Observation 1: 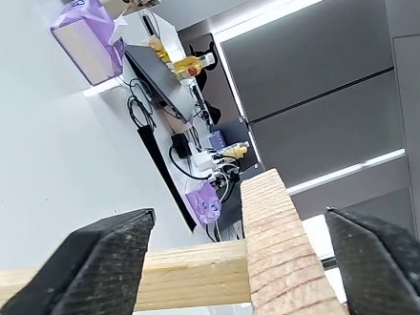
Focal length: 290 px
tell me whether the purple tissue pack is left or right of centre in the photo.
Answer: left
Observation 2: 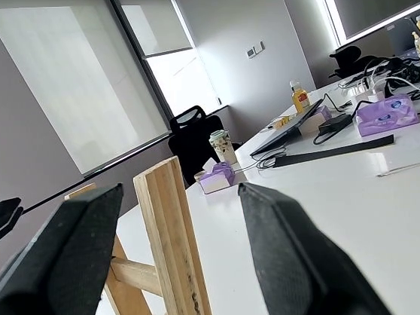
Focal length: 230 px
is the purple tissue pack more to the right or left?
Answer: right
